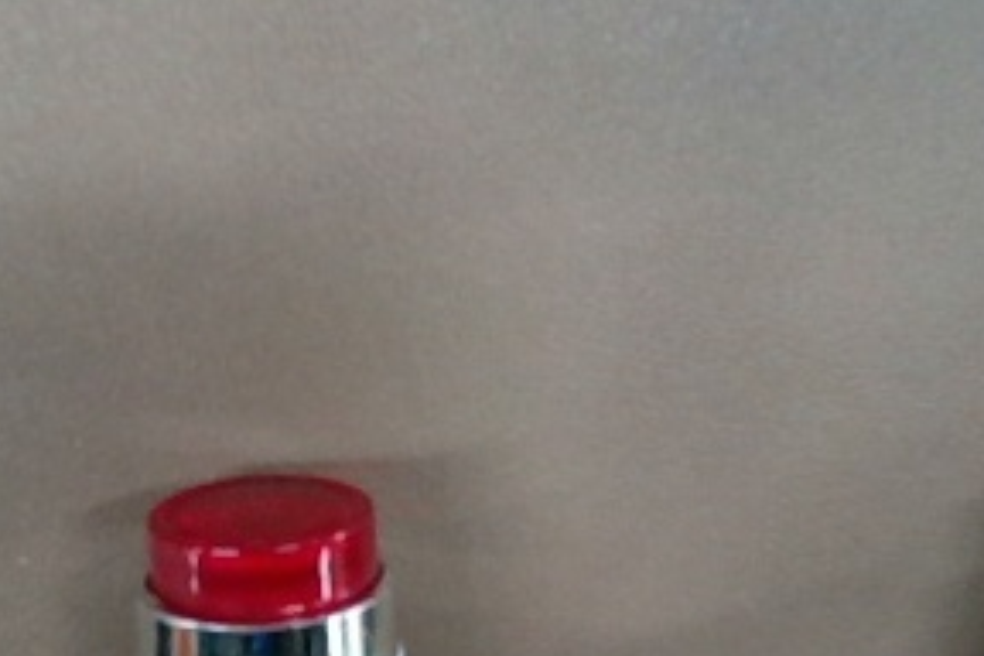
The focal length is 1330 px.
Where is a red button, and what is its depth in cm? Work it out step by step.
Location: (244, 548)
Opposite edges: (152, 550), (377, 550)
Size in the image = 377 - 152 = 225 px
True size: about 2.2 cm
Depth = focal length * true size / size in the image = 1330 * 2.2 / 225 = 13.0 cm
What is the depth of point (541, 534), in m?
0.15
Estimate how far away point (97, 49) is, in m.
0.13
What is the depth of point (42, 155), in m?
0.14
